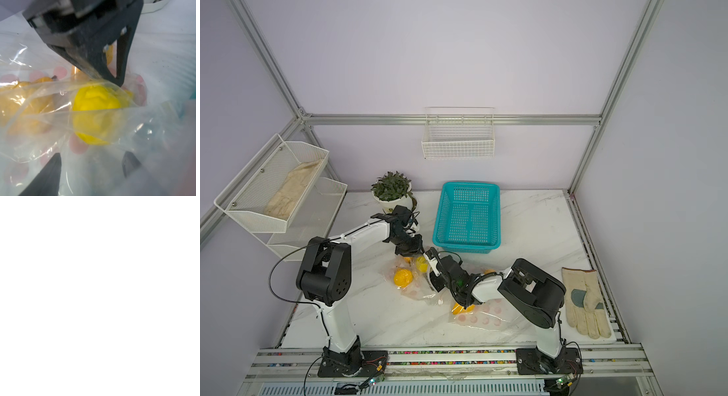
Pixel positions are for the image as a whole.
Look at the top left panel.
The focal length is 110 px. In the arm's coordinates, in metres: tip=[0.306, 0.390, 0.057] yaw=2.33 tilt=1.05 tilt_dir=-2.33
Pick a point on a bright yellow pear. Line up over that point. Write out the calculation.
Bright yellow pear: at (95, 109)
Where the gripper would land: (96, 162)
Offset right in the picture ≈ 0.003 m
Offset up in the picture ≈ 0.039 m
Picture right, in the arm's axes = (cos(yaw), sin(yaw)) = (cos(2.33), sin(2.33)) = (-0.688, 0.725)
Picture up, in the arm's axes = (-sin(yaw), cos(yaw)) = (-0.725, -0.688)
Move = offset right * picture right + offset up * picture up = 0.003 * (-0.688, 0.725) + 0.039 * (-0.725, -0.688) = (-0.030, -0.025) m
Target = tip + move = (0.306, 0.390) + (-0.030, -0.025) = (0.276, 0.365) m
Length of the move = sqrt((-0.030)^2 + (-0.025)^2) = 0.039 m
Lined up before the move (within 0.02 m)? 0.039 >= 0.02, so no
